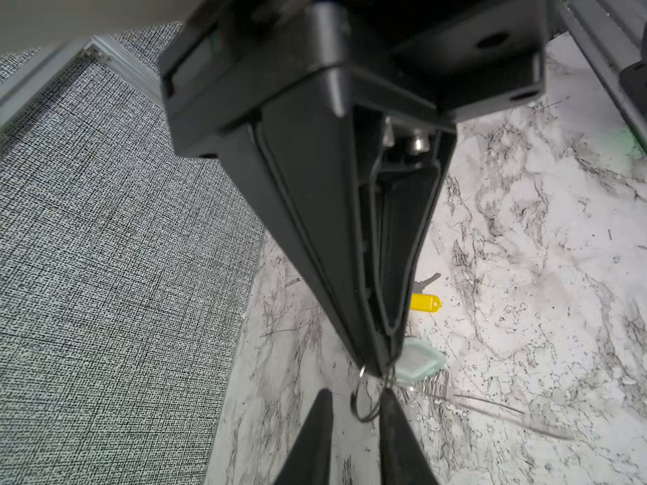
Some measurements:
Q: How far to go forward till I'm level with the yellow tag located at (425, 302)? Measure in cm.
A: Looks like 24.4 cm.
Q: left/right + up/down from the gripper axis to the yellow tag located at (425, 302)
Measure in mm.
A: To center the yellow tag located at (425, 302) on the tool axis, the gripper moves 105 mm to the right and 143 mm down.
